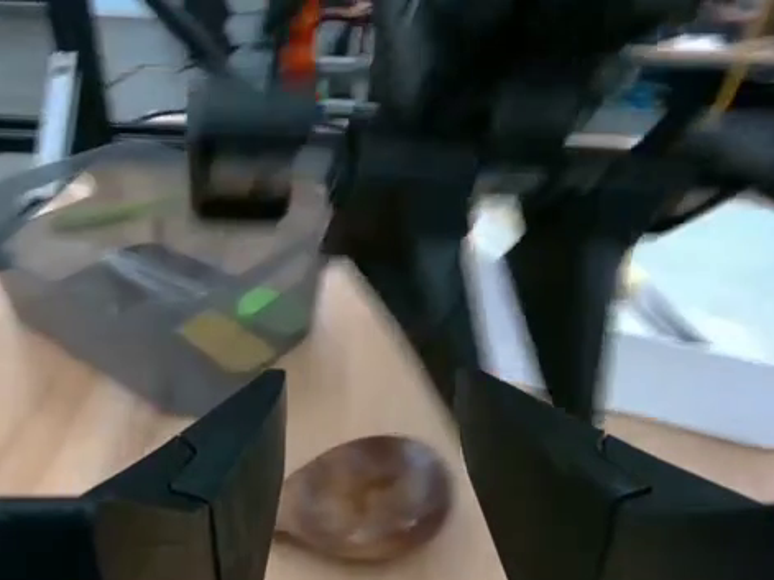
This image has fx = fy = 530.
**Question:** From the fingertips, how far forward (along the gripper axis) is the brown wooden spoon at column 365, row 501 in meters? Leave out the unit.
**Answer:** 0.073

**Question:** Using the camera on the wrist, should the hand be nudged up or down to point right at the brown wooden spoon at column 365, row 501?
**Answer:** down

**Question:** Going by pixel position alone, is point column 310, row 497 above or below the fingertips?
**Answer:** below

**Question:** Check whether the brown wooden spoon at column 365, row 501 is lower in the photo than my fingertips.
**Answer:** yes

